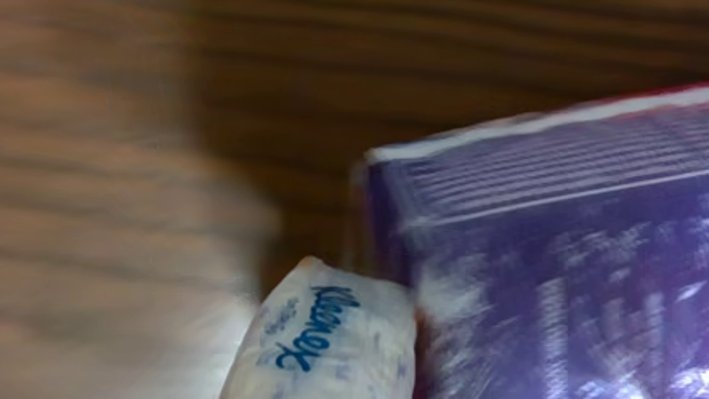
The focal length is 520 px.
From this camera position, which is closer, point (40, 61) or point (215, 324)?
point (40, 61)

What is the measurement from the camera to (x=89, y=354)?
0.437ft

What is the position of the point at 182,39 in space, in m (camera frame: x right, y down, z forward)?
(-0.040, -0.037, 0.119)

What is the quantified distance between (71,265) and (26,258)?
0.036 ft

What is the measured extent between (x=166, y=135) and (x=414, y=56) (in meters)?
0.063

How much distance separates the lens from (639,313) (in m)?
0.087

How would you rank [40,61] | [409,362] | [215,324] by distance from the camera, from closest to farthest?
[409,362], [40,61], [215,324]

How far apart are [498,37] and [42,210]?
0.119m

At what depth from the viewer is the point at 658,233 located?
0.287ft

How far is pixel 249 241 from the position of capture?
133 mm

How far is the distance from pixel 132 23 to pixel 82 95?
0.80 inches

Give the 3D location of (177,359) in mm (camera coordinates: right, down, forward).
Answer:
(-49, 44, 137)

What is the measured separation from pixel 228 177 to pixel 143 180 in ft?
0.068

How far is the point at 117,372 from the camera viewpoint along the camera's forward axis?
0.136 meters

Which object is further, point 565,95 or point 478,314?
point 565,95

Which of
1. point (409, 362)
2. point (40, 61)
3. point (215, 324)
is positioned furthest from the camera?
point (215, 324)

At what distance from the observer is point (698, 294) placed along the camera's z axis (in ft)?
0.289

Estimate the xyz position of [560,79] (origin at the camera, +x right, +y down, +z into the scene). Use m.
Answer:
(0.051, -0.030, 0.135)

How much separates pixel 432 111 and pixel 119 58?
0.247ft

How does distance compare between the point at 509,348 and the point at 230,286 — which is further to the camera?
the point at 230,286

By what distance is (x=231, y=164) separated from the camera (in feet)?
0.418

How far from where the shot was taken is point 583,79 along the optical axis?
0.136 metres

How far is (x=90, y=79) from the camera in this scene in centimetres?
11.8
